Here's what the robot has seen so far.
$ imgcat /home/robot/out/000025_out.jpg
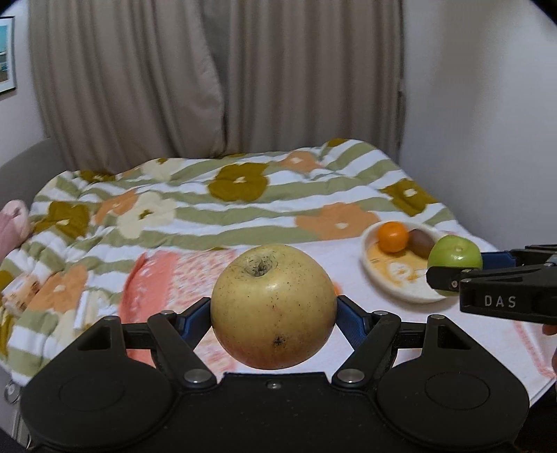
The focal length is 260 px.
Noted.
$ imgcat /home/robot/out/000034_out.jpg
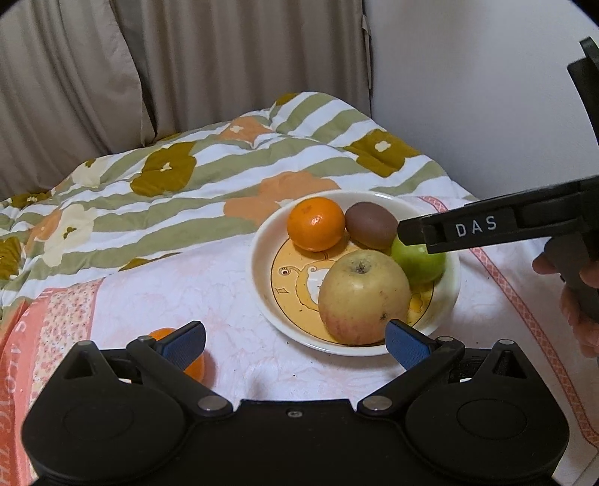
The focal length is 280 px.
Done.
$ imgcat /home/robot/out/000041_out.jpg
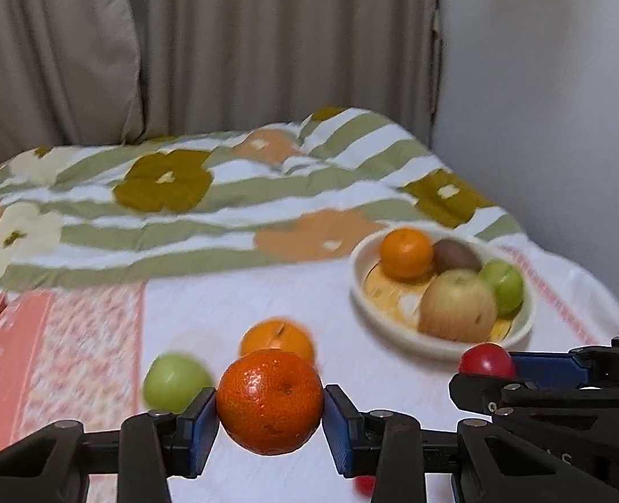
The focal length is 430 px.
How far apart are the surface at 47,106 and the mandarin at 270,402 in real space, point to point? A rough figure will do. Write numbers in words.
Fifty-seven inches
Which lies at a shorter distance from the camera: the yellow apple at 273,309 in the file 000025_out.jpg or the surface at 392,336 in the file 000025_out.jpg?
The surface at 392,336 in the file 000025_out.jpg
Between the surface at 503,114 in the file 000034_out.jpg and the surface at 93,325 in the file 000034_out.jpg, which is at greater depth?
The surface at 503,114 in the file 000034_out.jpg
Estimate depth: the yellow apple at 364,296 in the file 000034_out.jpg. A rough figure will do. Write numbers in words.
Seven inches
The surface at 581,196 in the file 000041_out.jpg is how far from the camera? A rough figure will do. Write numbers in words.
Thirty-six inches
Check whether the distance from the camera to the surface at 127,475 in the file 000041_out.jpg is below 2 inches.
No
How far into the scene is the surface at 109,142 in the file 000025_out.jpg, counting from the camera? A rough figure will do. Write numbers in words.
Forty-nine inches
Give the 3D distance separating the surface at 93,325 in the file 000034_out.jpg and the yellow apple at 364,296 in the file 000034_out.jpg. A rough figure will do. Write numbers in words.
Twelve inches
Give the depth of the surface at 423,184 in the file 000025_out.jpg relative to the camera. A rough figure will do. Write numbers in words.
Forty-nine inches
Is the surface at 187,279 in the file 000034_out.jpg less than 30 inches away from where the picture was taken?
Yes
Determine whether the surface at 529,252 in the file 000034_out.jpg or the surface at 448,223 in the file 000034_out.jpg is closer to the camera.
The surface at 448,223 in the file 000034_out.jpg
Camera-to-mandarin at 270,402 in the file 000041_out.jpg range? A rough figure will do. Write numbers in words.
Five inches
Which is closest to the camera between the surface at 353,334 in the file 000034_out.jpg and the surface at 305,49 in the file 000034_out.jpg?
The surface at 353,334 in the file 000034_out.jpg
